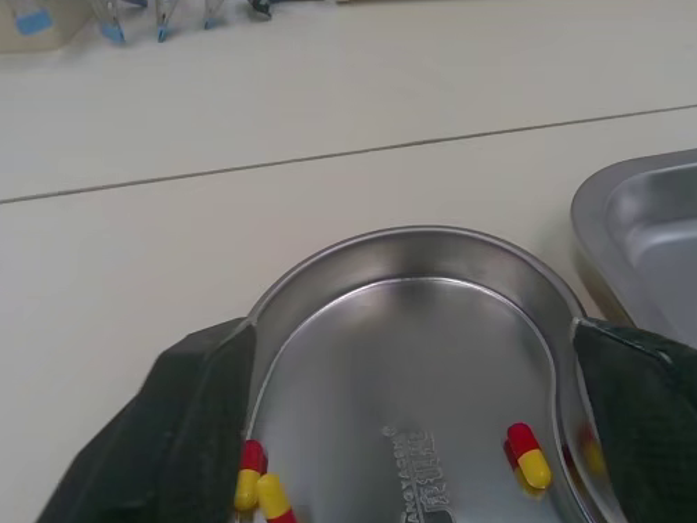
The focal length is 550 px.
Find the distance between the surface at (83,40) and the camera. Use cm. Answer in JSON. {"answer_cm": 44.1}
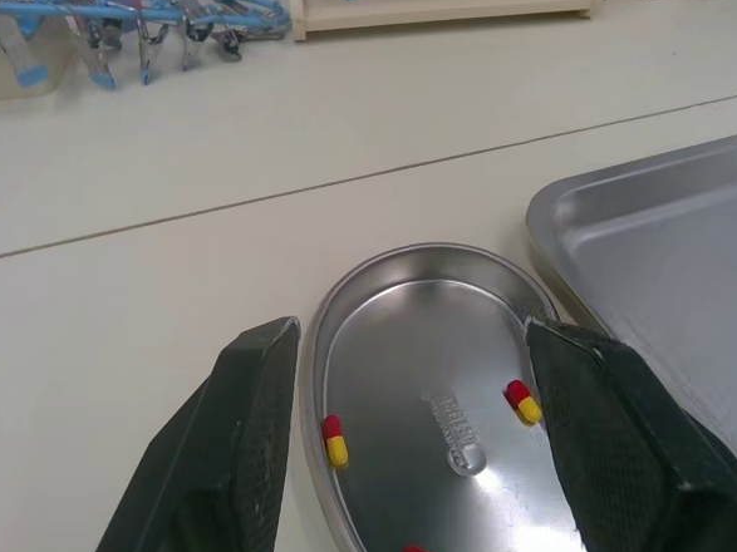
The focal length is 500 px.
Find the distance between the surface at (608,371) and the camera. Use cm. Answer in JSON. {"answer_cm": 7.2}
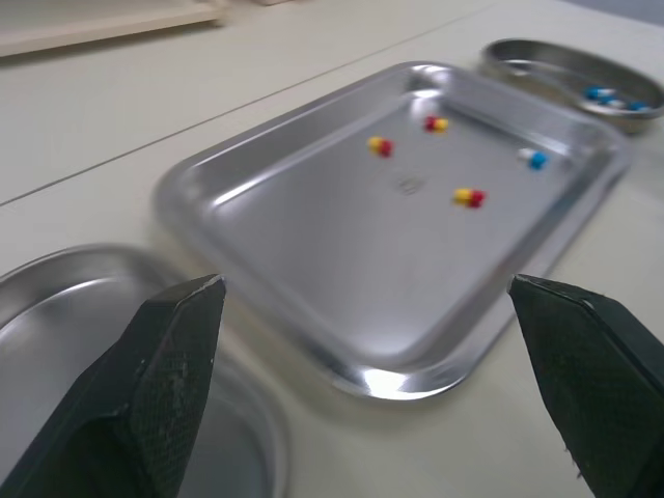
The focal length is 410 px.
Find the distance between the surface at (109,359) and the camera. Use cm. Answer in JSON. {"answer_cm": 6.3}
